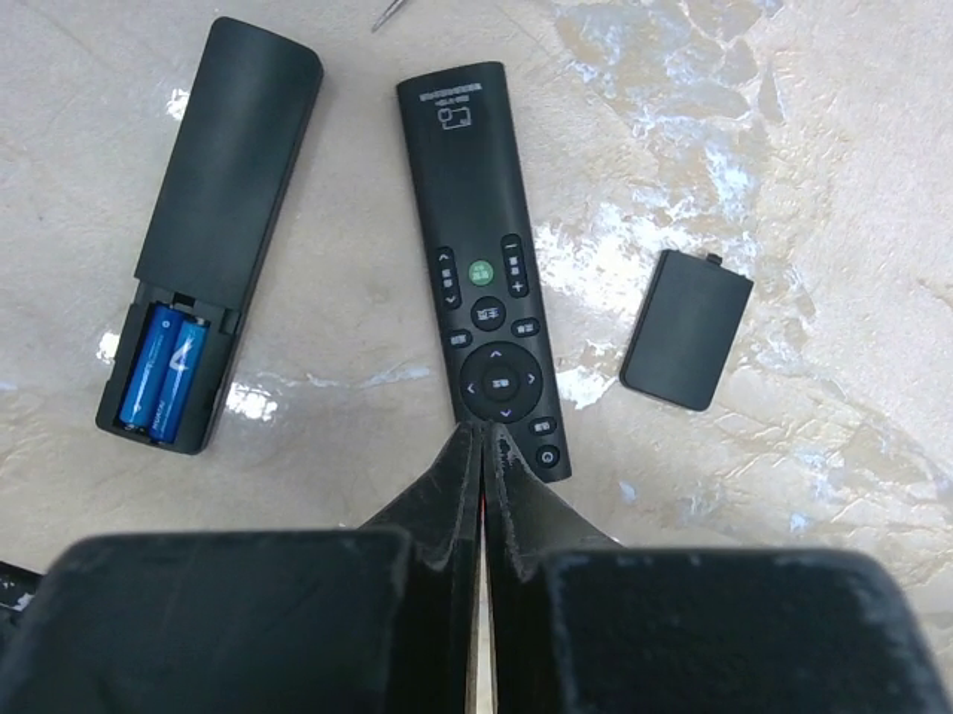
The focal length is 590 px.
**Question:** What gripper opening do I need for the small black cover near (x=696, y=301)? Give it in centimeters.
**Answer:** 3.8 centimeters

**Question:** Tell me the distance from the viewpoint to the small black cover near (x=696, y=301). Give it in centimeters.
**Answer:** 22.6 centimeters

**Question:** The small black cover near (x=696, y=301), length end to end? Give it in centimeters.
**Answer:** 5.9 centimeters

